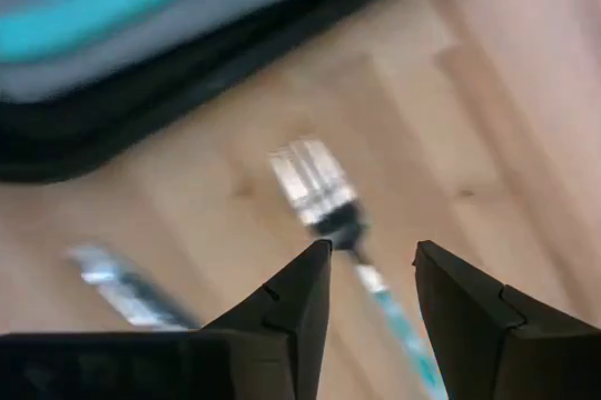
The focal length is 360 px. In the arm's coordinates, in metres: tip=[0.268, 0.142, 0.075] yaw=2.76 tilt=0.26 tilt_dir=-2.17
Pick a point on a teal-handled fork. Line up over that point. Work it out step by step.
Teal-handled fork: at (327, 211)
Where the gripper would land: (355, 216)
Offset right in the image: about -0.015 m
Offset up in the image: about 0.003 m
Image right, in the arm's axes = (cos(yaw), sin(yaw)) = (cos(2.76), sin(2.76)) = (-0.928, 0.372)
Image up, in the arm's axes = (-sin(yaw), cos(yaw)) = (-0.372, -0.928)
Move = offset right * image right + offset up * image up = -0.015 * (-0.928, 0.372) + 0.003 * (-0.372, -0.928) = (0.013, -0.008) m
Target = tip + move = (0.268, 0.142) + (0.013, -0.008) = (0.281, 0.134) m
Length of the move = sqrt(0.013^2 + (-0.008)^2) = 0.015 m
Lined up to begin with (within 0.02 m)? 0.015 < 0.02, so yes
